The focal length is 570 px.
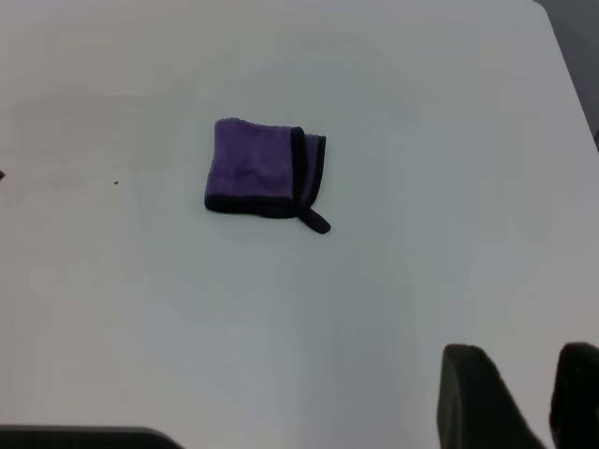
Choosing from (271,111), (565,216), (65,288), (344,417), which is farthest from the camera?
(271,111)

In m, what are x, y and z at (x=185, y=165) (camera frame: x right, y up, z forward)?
(-0.114, 0.068, 0.601)

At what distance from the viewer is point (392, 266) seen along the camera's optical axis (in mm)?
541

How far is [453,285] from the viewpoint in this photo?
1.742 ft

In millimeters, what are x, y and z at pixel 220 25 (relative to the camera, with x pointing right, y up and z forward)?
(-93, 257, 721)

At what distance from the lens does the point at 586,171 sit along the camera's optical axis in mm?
607

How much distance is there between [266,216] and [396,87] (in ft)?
0.774

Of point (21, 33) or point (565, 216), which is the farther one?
point (21, 33)

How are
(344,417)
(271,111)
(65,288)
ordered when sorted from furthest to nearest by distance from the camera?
(271,111) > (65,288) > (344,417)

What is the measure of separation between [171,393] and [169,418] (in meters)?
0.020

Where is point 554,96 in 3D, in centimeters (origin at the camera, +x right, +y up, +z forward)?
(30.1, 15.4, 66.5)

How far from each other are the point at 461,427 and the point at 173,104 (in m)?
0.605

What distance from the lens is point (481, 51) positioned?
705 millimetres

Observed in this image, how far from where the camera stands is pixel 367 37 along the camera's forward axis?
2.344 feet

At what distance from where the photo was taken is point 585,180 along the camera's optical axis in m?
0.601

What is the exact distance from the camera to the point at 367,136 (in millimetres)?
628

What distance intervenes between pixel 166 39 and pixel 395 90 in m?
0.287

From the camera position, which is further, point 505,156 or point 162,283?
point 505,156

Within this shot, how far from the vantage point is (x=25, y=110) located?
636mm

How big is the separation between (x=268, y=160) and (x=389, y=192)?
0.426ft

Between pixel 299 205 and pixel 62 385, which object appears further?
pixel 299 205

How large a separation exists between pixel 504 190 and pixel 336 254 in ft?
0.634

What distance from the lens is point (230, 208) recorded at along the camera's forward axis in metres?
0.564
